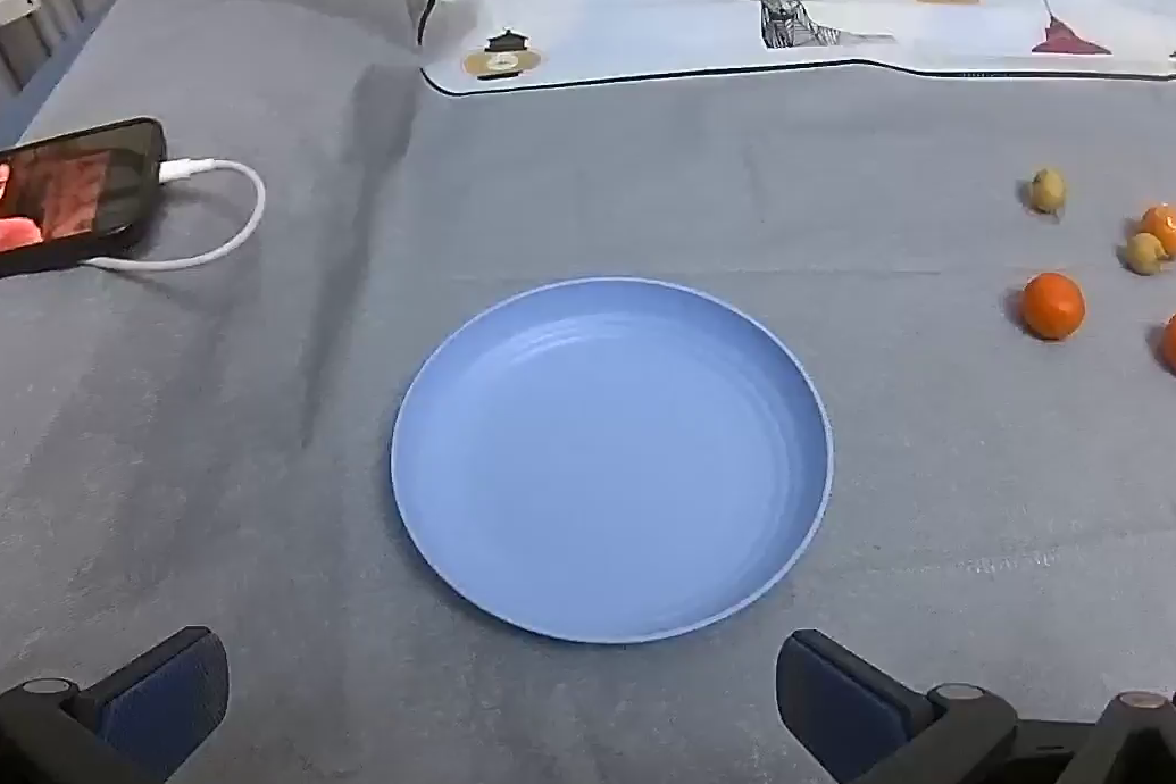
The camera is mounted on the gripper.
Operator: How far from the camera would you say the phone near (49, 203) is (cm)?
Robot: 29.3
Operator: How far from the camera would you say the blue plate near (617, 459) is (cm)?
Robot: 38.7
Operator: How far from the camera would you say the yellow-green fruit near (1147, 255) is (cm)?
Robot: 40.6
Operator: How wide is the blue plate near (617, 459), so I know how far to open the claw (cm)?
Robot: 19.6
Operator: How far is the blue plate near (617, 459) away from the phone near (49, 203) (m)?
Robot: 0.271
